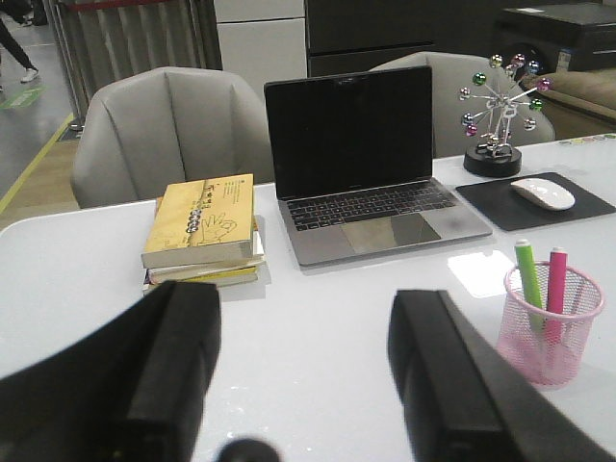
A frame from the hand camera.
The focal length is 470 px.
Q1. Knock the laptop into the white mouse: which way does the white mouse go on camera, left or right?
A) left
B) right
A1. B)

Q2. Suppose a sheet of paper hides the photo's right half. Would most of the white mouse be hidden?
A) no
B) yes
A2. B)

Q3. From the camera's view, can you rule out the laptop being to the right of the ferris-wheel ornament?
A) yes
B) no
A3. A)

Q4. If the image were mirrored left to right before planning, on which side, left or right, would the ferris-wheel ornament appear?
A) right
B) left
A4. B)

